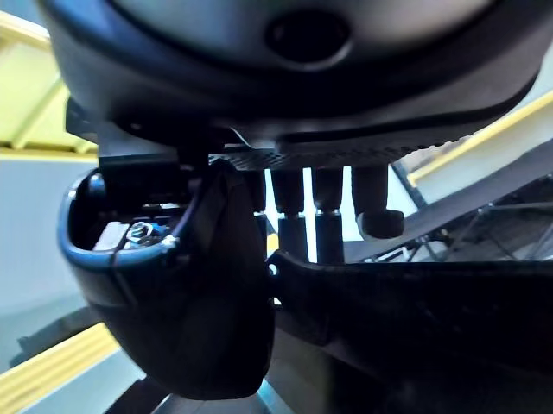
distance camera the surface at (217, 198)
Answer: The depth of the surface at (217, 198) is 60 millimeters.
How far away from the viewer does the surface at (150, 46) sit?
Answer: From the viewpoint of this photo, the surface at (150, 46) is 45 millimeters away.
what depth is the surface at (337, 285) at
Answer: The photo places the surface at (337, 285) at a depth of 68 millimeters.
